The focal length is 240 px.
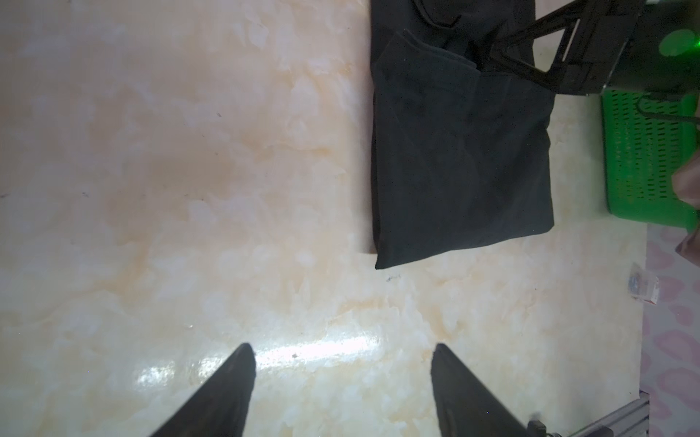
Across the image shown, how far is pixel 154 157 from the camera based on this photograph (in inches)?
6.23

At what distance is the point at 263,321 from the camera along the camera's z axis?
18.8cm

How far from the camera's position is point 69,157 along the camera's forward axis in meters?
0.14

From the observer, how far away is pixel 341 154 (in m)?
0.21

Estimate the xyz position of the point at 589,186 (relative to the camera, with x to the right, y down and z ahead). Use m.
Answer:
(0.418, -0.050, 0.413)

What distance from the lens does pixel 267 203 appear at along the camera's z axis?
0.619 feet

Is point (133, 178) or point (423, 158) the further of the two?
point (423, 158)

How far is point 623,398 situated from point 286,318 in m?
0.71

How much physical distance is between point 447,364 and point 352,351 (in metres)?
0.16

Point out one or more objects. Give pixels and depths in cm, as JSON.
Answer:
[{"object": "garment", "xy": [462, 170], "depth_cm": 25.5}]

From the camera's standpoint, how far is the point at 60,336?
140 millimetres

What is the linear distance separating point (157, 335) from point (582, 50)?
368 mm

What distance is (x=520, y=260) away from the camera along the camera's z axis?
330mm

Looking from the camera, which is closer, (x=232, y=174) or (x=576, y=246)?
(x=232, y=174)

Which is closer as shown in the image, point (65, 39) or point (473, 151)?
point (65, 39)

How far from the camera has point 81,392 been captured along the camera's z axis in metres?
0.14

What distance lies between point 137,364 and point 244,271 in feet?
0.26

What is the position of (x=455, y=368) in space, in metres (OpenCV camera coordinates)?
(0.036, 0.044, 0.077)
